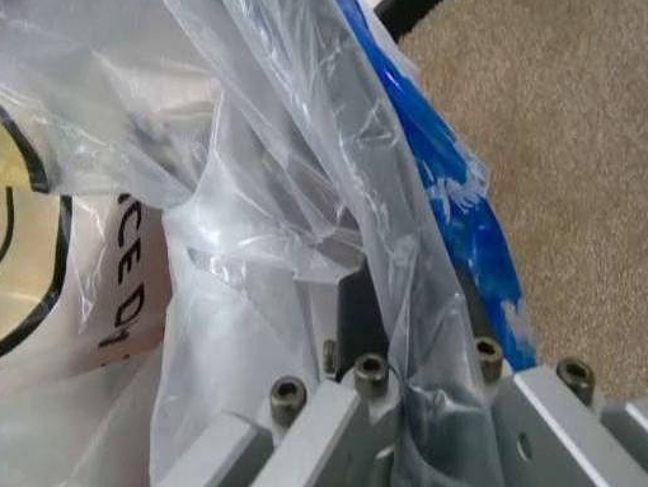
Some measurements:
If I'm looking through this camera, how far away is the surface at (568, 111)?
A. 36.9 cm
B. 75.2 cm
A
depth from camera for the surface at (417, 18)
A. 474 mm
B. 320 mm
A
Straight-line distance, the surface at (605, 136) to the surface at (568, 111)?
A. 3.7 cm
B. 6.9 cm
A
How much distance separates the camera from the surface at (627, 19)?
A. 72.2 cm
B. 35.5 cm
B
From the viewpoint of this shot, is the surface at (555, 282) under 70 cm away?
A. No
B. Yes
B
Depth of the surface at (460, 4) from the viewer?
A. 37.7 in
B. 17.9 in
B
